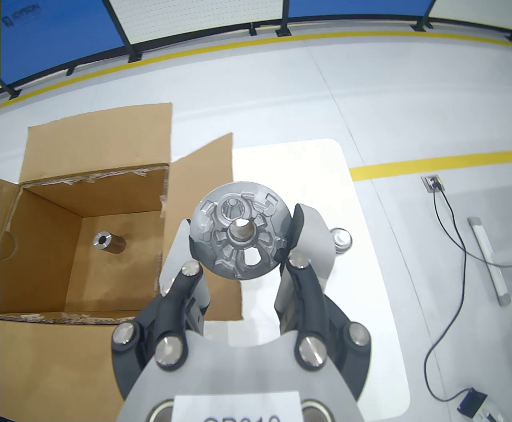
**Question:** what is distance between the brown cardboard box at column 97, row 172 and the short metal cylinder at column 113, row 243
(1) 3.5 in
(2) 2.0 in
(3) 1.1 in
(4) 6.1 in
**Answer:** (4)

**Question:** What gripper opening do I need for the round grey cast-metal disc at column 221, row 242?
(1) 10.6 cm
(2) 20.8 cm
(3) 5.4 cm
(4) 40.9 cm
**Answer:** (3)

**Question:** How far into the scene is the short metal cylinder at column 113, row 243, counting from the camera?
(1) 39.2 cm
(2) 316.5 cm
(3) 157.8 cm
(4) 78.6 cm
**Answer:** (1)

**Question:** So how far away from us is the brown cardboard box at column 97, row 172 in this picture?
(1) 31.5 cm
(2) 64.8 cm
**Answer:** (1)

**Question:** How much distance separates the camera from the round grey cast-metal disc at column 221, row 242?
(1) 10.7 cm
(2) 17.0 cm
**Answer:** (1)

